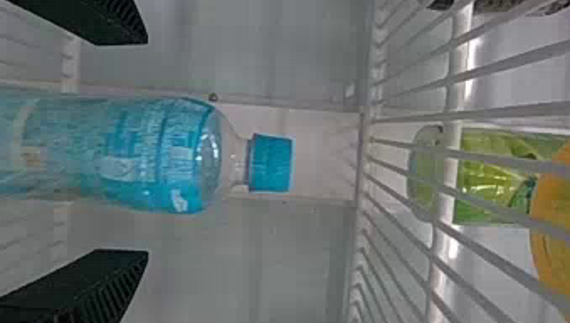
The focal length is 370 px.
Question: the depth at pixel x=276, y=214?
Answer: roughly 14.4 inches

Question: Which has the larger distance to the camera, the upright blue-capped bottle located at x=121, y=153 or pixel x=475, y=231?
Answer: pixel x=475, y=231

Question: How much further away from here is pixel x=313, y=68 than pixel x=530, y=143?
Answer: roughly 6.3 inches

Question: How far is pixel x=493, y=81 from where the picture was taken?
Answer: roughly 14.1 inches

